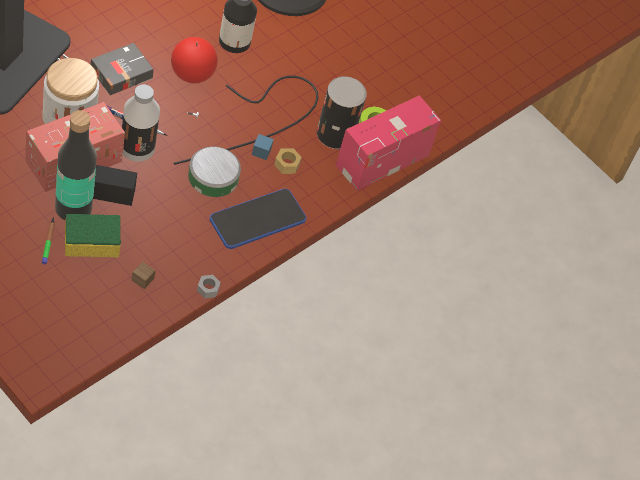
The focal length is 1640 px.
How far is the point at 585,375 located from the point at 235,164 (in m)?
1.088

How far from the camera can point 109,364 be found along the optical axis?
2511 mm

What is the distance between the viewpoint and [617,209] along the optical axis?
3724 millimetres

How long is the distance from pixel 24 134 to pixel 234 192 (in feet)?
1.188

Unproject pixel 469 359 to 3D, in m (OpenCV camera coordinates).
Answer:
(0.312, 0.249, 3.427)

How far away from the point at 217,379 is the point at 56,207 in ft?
2.518

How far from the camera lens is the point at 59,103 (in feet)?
8.758

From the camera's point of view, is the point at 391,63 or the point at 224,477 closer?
the point at 391,63

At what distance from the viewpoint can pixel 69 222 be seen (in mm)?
2598

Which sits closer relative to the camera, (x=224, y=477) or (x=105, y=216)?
(x=105, y=216)

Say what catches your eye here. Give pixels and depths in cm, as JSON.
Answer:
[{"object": "nut", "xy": [287, 166], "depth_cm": 276.0}]

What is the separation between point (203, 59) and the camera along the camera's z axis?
9.193 ft

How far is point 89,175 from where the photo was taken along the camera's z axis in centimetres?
256.1

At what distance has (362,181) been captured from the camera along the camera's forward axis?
2.764m

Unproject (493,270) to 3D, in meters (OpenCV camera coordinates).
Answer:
(0.377, 0.066, 3.568)

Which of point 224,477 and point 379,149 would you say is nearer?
point 379,149

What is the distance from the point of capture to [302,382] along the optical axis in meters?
3.328

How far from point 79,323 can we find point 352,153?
1.781 ft
